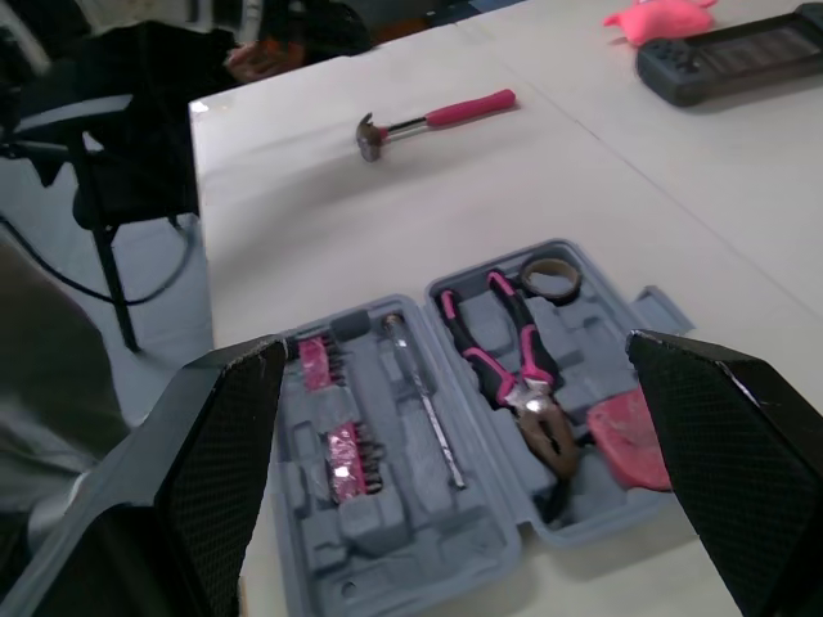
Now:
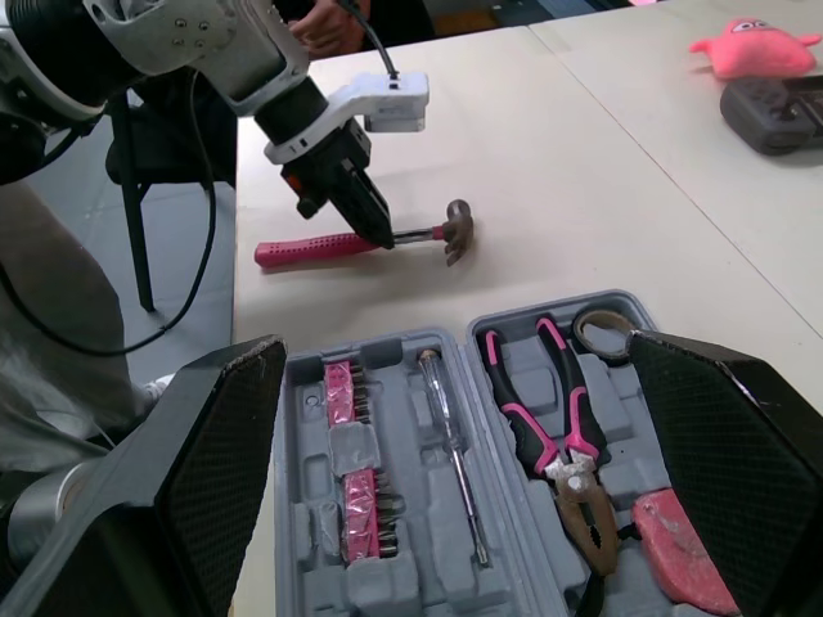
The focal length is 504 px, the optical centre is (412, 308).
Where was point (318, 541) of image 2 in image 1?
[310, 491]
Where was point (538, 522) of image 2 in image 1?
[504, 444]
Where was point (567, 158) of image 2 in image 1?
[503, 134]
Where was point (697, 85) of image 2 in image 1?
[614, 54]
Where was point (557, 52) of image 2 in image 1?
[484, 42]
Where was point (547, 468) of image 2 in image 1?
[507, 397]
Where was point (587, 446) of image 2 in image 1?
[541, 373]
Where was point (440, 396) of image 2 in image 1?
[406, 352]
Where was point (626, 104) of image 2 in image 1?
[552, 80]
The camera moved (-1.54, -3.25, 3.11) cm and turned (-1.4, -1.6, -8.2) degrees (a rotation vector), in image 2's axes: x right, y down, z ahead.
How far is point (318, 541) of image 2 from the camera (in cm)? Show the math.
In image 1: (310, 491)
Lens distortion: small
Without the rotation = (310, 491) rotated by (1.4, 1.6, 8.2) degrees = (302, 461)
Parallax in y = 461 - 541 = -80 px
Pixels from centre = 461 - 308 = 153 px
Depth = (focal length · move down - pixels from centre · move ahead) / parallax = (504 · (-3.25) - 153 · 3.11) / (-80) = (-1638 - 475.83) / (-80) = -2113.83 / (-80) = 26.4 cm
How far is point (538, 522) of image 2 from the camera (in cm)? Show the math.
In image 1: (504, 444)
Lens distortion: small
Without the rotation = (504, 444) rotated by (1.4, 1.6, 8.2) degrees = (498, 444)
Parallax in y = 444 - 522 = -78 px
Pixels from centre = 444 - 308 = 136 px
Depth = (focal length · move down - pixels from centre · move ahead) / parallax = (504 · (-3.25) - 136 · 3.11) / (-78) = (-1638 - 422.96) / (-78) = -2060.96 / (-78) = 26.4 cm
